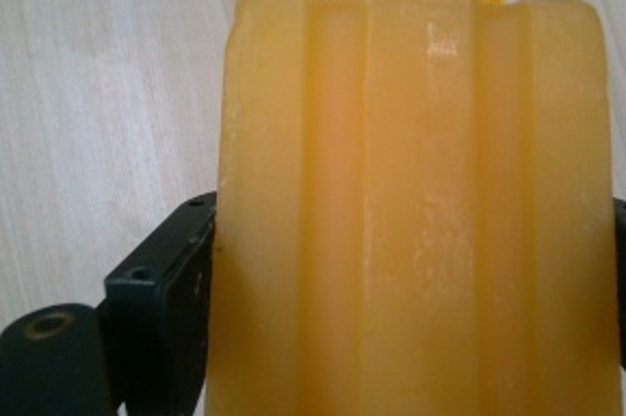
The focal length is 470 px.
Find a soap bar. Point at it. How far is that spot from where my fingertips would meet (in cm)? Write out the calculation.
Where the fingertips would meet: at (396, 209), depth ≈ 11.2 cm
Soap bar: at (414, 313), depth ≈ 7.3 cm
Ahead = object depth - fingertip depth = 7.3 - 11.2 = -3.9 cm
Right of the fingertips ≈ 0.0 cm
Down from the fingertips ≈ 1.4 cm
Distance = √(ahead² + right² + down²) = √((-3.9)² + 0.0² + 1.4²) = 4.1 cm
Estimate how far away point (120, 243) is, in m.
0.187
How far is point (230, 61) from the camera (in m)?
0.079
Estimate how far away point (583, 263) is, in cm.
7.6
